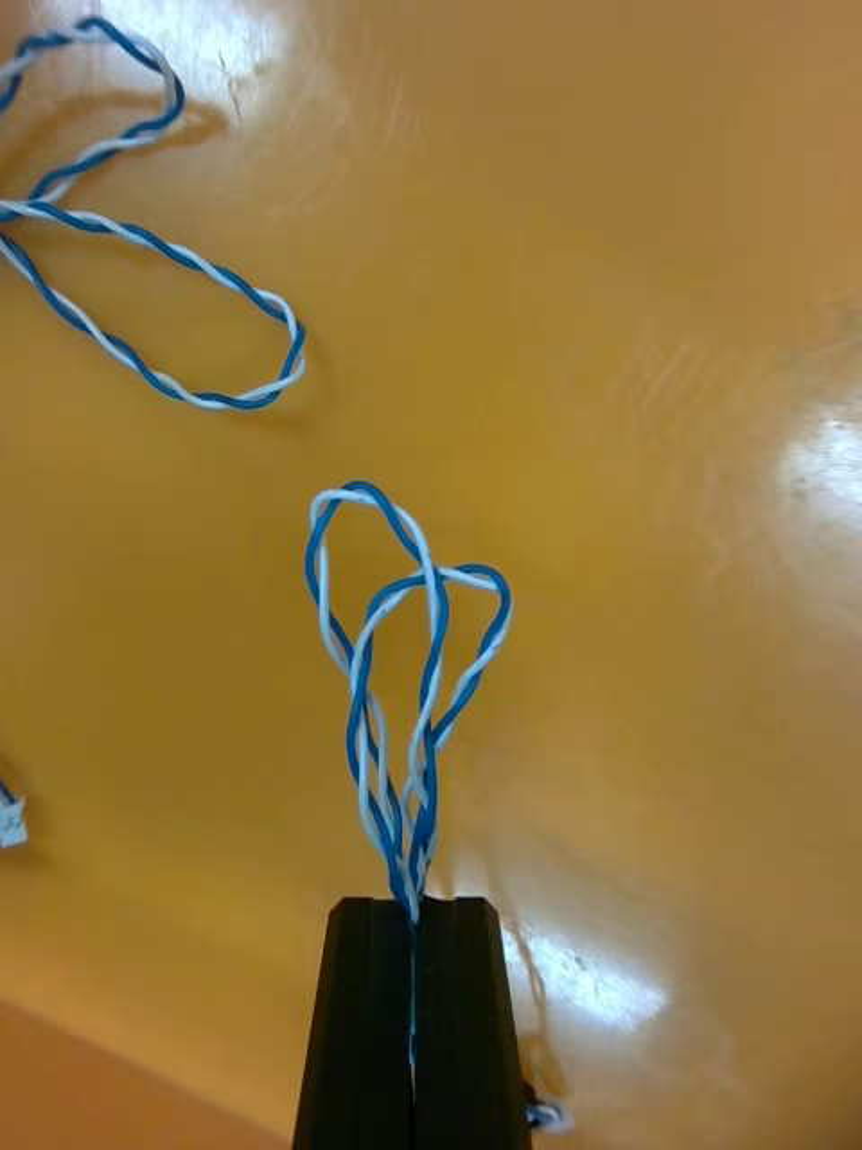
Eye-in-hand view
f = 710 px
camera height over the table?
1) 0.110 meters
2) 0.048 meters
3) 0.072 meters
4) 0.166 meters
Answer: 1
